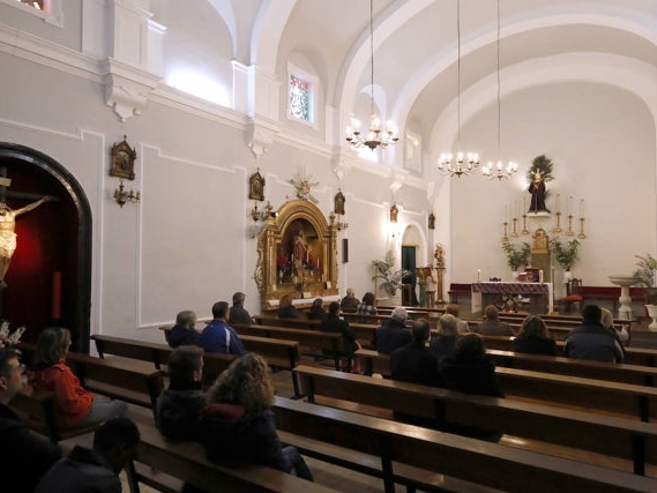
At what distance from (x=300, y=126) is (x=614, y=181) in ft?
30.5

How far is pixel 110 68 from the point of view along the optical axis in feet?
22.6

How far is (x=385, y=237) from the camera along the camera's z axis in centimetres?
1336

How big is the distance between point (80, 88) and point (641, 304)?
1333cm

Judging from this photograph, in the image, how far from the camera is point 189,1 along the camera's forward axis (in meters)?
8.52

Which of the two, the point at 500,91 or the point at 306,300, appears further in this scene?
the point at 500,91

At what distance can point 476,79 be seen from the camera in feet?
47.3

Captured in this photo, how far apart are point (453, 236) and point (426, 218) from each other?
3.86ft

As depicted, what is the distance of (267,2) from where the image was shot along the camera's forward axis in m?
9.01

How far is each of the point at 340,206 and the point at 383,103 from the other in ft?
12.0

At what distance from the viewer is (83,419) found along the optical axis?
347 cm

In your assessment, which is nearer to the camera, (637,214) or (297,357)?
(297,357)

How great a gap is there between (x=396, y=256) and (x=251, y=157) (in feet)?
19.2

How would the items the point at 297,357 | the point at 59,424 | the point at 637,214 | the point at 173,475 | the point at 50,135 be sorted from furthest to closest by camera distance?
1. the point at 637,214
2. the point at 50,135
3. the point at 297,357
4. the point at 59,424
5. the point at 173,475

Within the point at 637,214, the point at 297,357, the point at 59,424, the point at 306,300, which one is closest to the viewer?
the point at 59,424

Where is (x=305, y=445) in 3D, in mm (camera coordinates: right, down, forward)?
(-147, 1277, 3136)

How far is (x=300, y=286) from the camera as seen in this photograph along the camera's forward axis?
34.5 feet

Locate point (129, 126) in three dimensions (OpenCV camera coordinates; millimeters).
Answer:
(-2974, -1801, 7379)

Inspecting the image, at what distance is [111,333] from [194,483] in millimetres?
5402

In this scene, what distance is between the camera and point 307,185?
10.6 meters

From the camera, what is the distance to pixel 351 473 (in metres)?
3.39

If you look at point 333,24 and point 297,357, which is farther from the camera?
point 333,24

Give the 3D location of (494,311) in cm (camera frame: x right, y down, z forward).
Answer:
(199, 77, 578)
